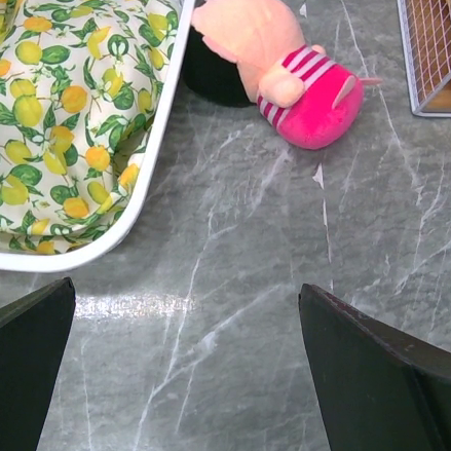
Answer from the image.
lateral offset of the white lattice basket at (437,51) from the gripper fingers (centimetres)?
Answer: right by 22.0
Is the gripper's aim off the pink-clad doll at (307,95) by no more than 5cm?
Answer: no
